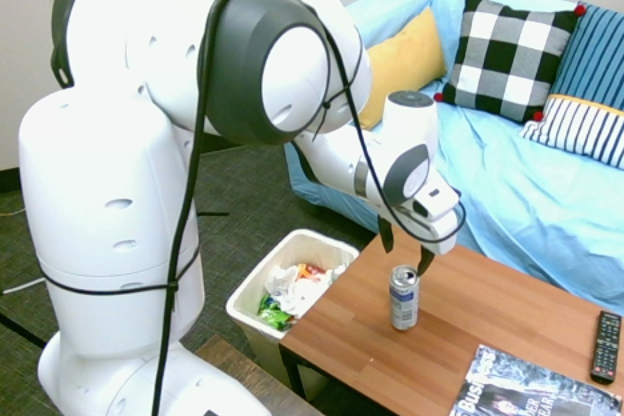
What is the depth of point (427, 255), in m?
0.936
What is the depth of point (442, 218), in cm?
84.9
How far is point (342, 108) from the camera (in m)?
0.526
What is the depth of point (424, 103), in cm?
75.3
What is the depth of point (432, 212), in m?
0.825
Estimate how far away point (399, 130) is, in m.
0.739
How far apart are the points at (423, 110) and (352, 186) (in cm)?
14.7
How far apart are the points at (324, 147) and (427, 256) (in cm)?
29.5
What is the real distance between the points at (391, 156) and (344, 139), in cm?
7.7
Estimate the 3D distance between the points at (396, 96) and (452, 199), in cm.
18.6
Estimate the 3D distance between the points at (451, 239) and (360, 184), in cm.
21.1
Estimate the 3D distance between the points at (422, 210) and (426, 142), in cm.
11.2
